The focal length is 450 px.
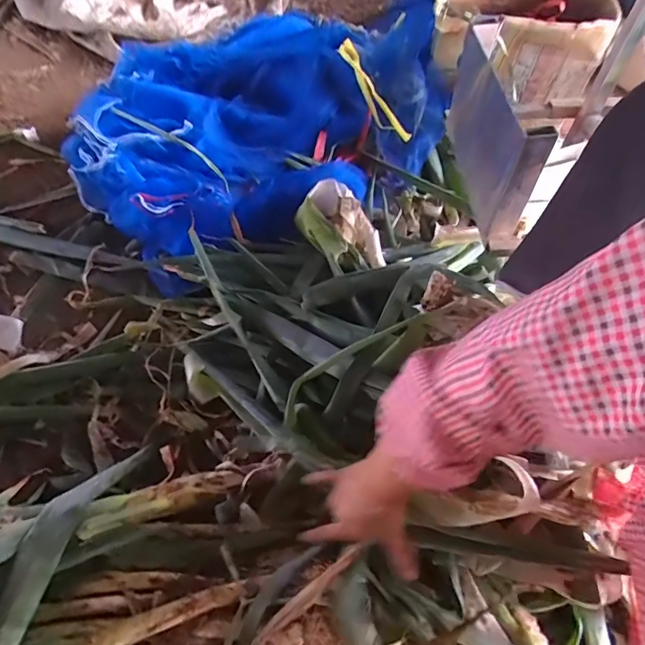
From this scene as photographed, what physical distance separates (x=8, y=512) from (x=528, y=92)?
1.154m

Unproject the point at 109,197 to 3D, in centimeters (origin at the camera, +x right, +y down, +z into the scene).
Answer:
(-38.6, -22.6, 81.3)

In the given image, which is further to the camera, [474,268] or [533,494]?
[474,268]

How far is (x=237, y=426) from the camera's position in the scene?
664mm

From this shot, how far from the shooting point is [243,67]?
0.888 m

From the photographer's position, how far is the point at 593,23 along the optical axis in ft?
2.658

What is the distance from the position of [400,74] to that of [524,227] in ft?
1.487

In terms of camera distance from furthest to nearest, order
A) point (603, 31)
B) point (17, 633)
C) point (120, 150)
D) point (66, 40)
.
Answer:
1. point (66, 40)
2. point (603, 31)
3. point (120, 150)
4. point (17, 633)

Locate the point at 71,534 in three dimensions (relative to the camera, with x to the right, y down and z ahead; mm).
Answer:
(-274, 231, 489)

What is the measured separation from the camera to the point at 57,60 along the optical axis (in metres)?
1.106

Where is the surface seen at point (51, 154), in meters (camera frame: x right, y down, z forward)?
(-0.572, -0.354, 0.945)

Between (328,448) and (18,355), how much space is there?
1.747 feet

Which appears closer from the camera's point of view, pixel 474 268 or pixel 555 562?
pixel 555 562

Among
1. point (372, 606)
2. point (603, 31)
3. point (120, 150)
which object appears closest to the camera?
point (372, 606)

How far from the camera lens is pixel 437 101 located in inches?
35.95

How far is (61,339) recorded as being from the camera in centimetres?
74.3

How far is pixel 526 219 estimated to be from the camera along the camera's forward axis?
0.651 metres

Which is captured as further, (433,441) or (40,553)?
(40,553)

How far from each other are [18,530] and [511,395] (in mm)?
520

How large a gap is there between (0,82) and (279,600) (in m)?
1.259

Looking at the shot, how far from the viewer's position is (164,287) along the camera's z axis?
0.785 m

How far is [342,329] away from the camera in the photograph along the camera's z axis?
2.149 feet

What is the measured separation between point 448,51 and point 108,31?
2.656 feet
